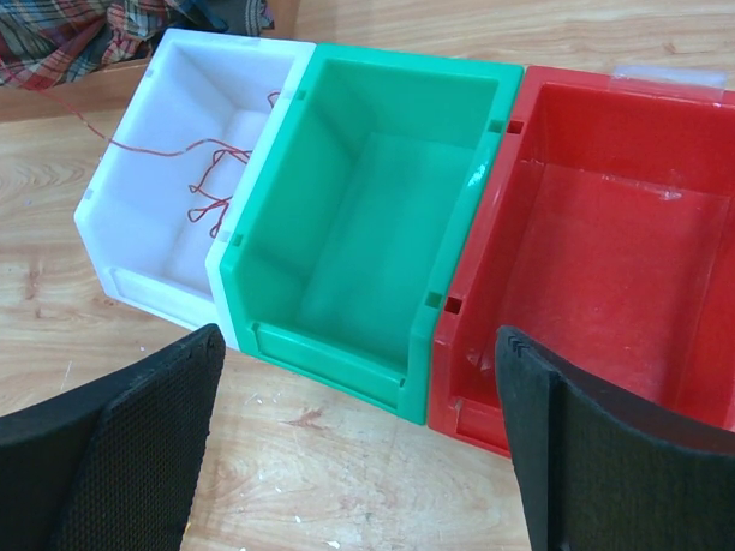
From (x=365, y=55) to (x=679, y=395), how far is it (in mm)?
240

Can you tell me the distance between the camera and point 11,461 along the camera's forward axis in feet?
0.211

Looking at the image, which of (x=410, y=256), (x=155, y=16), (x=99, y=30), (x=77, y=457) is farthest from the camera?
(x=99, y=30)

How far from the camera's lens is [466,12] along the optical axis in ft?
1.192

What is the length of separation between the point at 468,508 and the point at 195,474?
0.621 ft

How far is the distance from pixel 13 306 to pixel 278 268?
27.9 centimetres

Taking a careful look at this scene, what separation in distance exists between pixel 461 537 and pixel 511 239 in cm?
15.9

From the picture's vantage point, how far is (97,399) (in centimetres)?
9.2

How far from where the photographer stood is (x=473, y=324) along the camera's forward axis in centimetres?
24.7

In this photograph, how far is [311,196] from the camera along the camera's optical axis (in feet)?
1.029

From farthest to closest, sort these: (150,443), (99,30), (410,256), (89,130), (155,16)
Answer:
(89,130) > (99,30) > (155,16) > (410,256) > (150,443)

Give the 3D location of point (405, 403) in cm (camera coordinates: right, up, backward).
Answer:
(1.9, -6.5, -26.1)

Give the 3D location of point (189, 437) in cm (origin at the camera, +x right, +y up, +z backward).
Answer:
(-4.2, -3.8, -12.2)

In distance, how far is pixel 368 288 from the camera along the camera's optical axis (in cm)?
32.6

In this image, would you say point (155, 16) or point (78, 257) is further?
point (78, 257)

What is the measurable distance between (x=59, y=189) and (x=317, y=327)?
0.293 m

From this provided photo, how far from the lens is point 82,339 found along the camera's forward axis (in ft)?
1.312

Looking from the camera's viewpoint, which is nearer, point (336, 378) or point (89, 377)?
point (336, 378)

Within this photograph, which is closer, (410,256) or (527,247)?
(527,247)

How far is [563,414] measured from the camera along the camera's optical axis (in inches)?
3.68

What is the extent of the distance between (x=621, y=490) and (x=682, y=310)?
0.230 meters

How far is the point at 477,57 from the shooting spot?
350mm

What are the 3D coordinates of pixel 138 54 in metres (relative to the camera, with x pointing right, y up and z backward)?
(-0.174, 0.168, -0.394)
